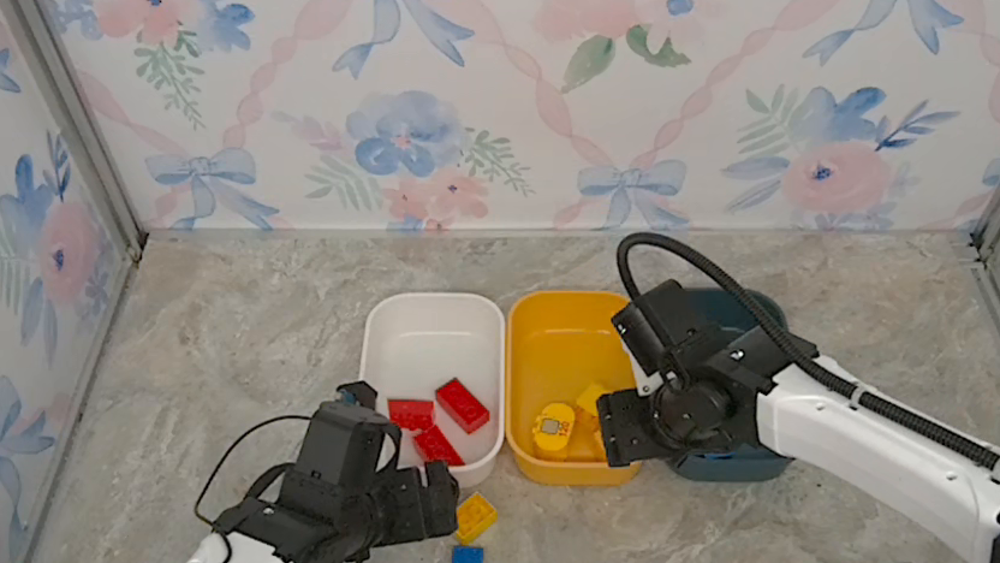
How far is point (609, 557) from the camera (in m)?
0.941
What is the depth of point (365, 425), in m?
0.694
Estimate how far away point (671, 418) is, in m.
0.736
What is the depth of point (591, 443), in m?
1.001
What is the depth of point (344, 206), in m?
1.234
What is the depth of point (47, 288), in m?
1.071
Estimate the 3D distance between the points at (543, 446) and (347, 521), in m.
0.334
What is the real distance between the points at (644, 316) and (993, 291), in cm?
74.5
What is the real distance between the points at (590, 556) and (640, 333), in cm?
32.3
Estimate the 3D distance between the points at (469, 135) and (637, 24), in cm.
25.3
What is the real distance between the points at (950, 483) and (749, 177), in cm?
74.0
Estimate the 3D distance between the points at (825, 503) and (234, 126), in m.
0.837
